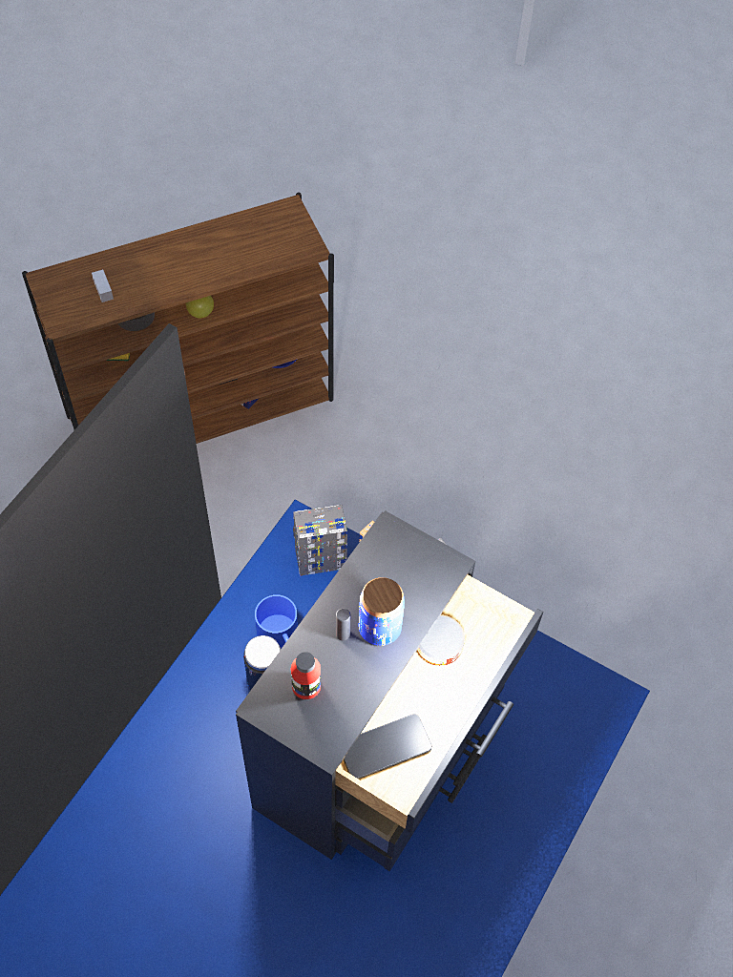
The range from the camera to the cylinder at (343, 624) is 2.05m.
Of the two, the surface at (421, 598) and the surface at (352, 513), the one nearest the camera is the surface at (421, 598).
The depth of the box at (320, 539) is 2.61m.
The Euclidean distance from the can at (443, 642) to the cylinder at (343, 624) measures 0.21m.
